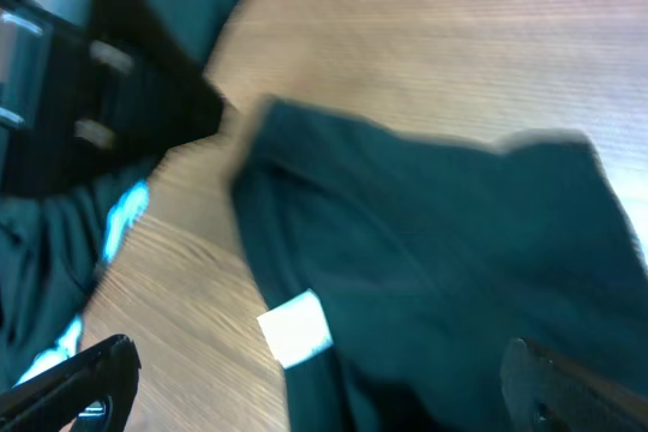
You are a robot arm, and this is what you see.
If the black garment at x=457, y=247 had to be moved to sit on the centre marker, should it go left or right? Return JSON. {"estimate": "left"}
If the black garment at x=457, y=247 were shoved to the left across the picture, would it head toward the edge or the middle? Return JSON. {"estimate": "the middle"}
